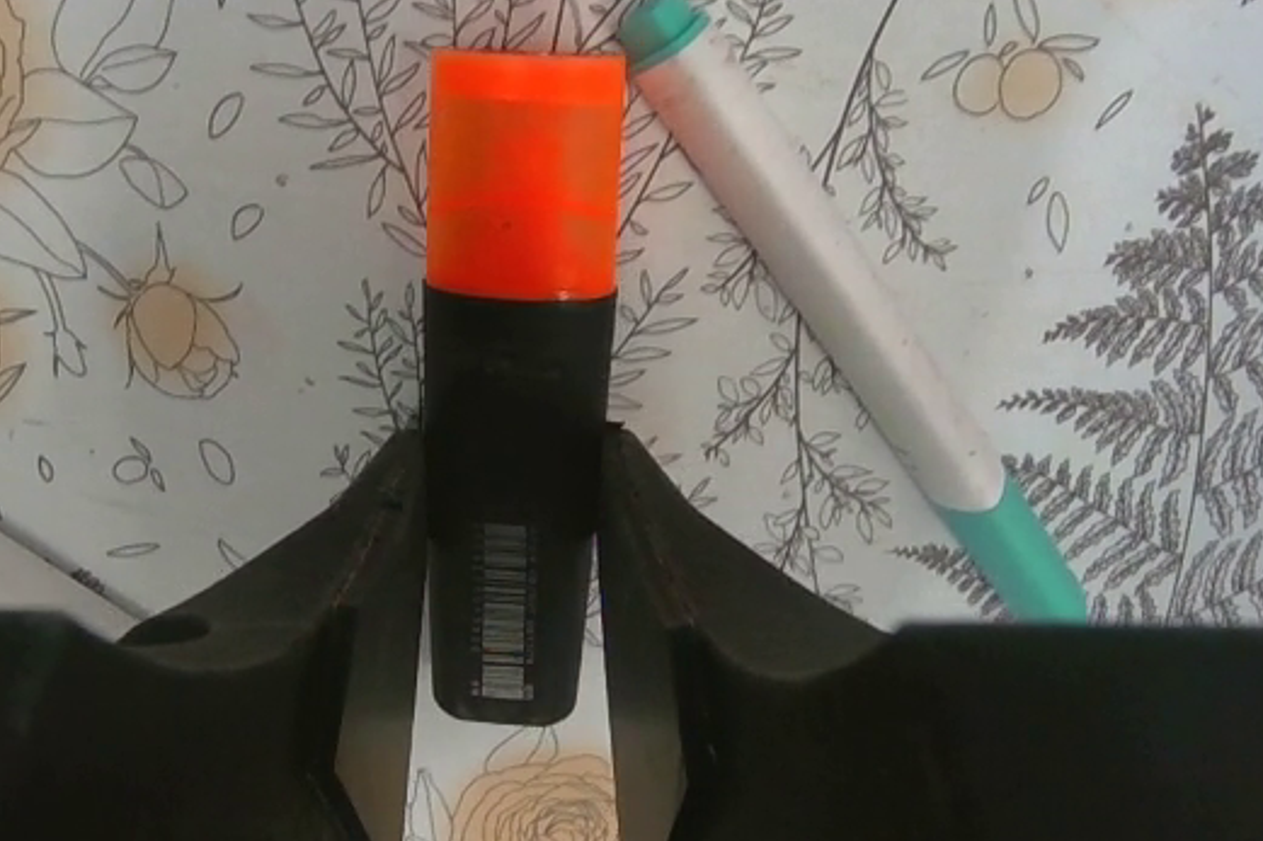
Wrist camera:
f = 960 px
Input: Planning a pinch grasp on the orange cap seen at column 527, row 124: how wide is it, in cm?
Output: Approx. 2.5 cm.
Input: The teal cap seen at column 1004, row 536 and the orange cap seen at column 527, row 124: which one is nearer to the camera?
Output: The orange cap.
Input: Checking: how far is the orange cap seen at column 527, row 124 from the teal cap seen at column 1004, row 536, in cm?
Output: Approx. 10.1 cm.
